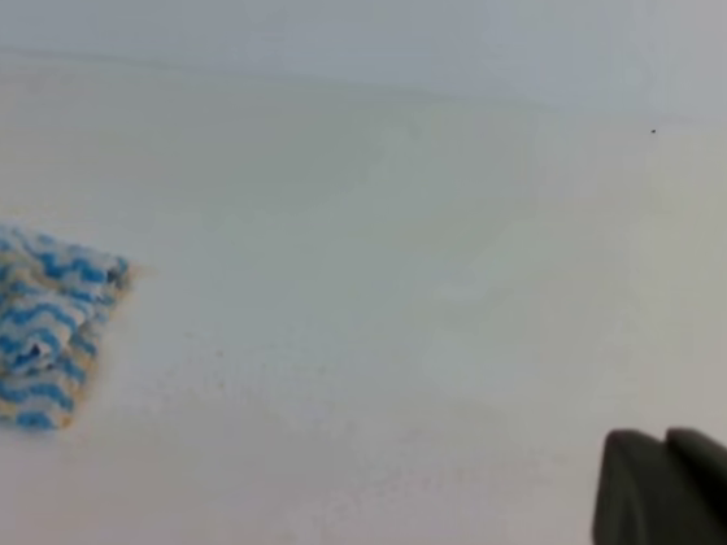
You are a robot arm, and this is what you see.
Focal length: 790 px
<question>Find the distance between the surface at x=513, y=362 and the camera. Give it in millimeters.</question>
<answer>394 millimeters</answer>
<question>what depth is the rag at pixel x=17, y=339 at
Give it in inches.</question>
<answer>13.2 inches</answer>
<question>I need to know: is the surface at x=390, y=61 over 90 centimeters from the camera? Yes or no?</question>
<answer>no</answer>
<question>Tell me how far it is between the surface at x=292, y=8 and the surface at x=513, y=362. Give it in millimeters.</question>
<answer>341 millimeters</answer>
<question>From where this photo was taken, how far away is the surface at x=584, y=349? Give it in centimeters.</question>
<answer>40.8 centimeters</answer>
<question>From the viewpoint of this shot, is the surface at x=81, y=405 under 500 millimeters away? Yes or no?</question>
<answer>yes</answer>
